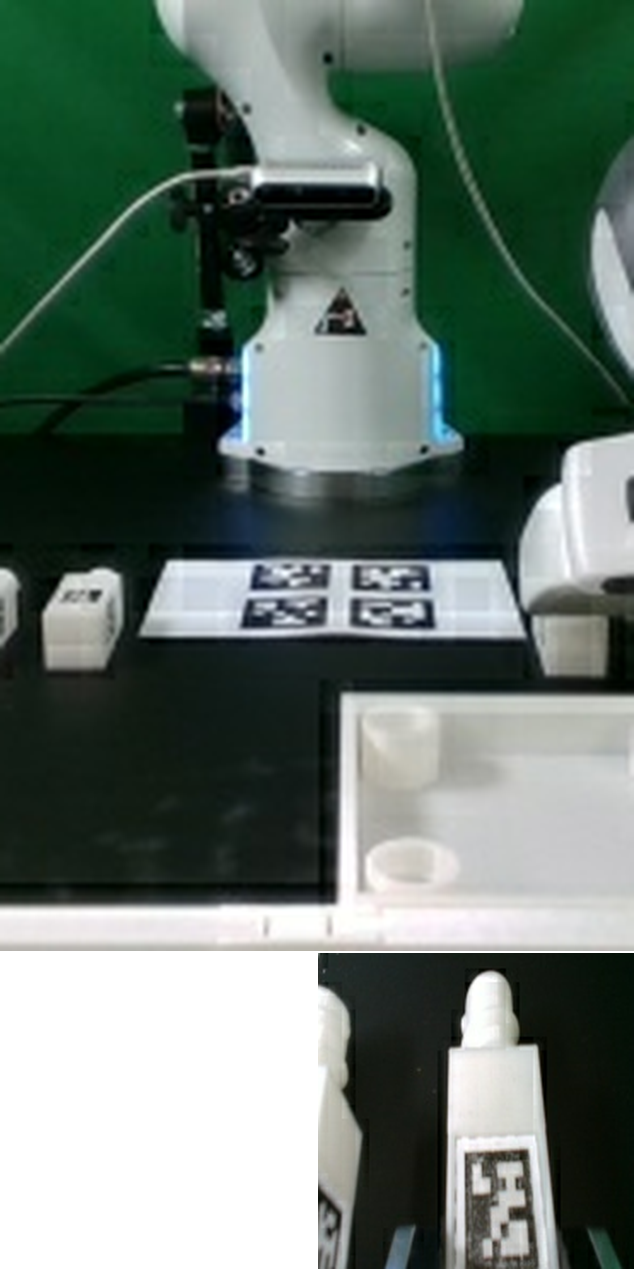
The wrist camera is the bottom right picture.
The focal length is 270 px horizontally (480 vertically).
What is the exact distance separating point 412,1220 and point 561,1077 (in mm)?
74

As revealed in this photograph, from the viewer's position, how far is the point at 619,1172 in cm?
11.0

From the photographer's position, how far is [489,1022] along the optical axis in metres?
0.092

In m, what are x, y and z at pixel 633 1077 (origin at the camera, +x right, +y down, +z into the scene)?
(0.072, -0.009, 0.123)

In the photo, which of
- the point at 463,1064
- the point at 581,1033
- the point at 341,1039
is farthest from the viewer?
the point at 581,1033

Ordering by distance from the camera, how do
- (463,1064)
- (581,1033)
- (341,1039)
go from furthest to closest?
1. (581,1033)
2. (341,1039)
3. (463,1064)

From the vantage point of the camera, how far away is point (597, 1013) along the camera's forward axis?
0.437ft

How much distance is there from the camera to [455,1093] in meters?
0.083

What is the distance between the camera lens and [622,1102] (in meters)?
0.119

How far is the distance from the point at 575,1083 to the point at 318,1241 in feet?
0.344

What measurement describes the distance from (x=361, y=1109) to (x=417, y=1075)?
2.6cm

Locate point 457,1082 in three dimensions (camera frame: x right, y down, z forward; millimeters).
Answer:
(-6, -5, 84)

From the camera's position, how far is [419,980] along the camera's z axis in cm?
14.1

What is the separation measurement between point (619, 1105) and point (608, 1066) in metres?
0.012

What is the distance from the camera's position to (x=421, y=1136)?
0.116 m

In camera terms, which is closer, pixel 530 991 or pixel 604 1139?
pixel 604 1139

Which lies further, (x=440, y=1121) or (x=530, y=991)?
(x=530, y=991)

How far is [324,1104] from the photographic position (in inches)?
3.36

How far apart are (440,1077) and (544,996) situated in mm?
58

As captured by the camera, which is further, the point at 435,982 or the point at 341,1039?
the point at 435,982

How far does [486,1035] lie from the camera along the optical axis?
90 mm

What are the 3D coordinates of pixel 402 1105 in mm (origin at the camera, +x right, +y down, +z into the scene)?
(-33, -1, 120)

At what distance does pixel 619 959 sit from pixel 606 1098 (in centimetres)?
5.3
